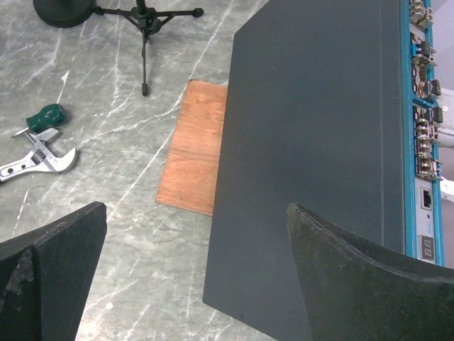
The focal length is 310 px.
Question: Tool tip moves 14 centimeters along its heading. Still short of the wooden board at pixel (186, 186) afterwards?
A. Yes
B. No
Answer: A

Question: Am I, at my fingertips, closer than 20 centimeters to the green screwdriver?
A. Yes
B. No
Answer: B

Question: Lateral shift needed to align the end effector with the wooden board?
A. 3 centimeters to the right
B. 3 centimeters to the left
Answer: B

